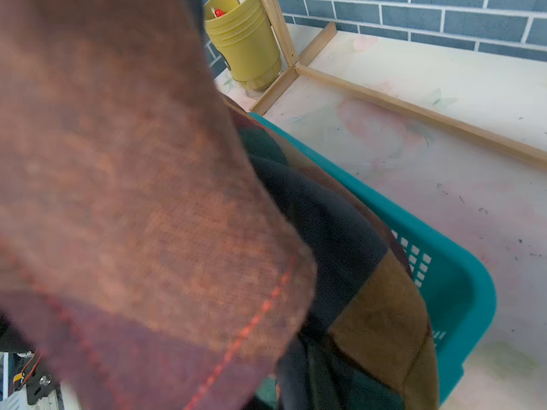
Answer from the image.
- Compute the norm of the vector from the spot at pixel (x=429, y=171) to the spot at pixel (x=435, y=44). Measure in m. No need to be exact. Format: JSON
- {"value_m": 0.29}
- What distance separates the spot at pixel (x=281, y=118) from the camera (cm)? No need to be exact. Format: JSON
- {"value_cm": 52}
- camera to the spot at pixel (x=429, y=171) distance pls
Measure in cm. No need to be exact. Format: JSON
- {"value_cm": 33}
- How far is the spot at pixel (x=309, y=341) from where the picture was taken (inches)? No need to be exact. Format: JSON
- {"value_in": 3}
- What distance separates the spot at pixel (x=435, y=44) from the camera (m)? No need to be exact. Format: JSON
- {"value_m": 0.46}
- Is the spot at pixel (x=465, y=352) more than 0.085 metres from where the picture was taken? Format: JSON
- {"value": true}
